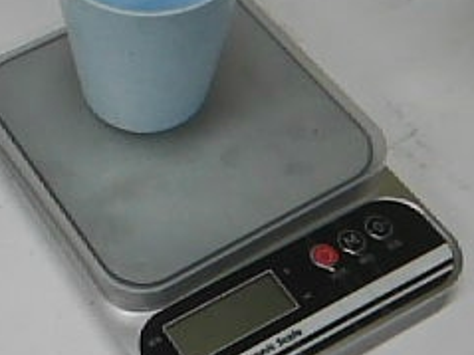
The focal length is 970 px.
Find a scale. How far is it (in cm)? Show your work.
Position in the image: (248, 242)
Endpoints: (81, 271), (345, 98)
Size in the image = sqrt((345 - 81)**2 + (271 - 98)**2) = 316 px
Physical size ~ 14.3 cm
Depth = focal length * physical size / size in the image = 970 * 14.3 / 316 = 43.9 cm
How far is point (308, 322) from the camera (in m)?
0.394
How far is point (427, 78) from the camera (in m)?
0.488
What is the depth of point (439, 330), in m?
0.412
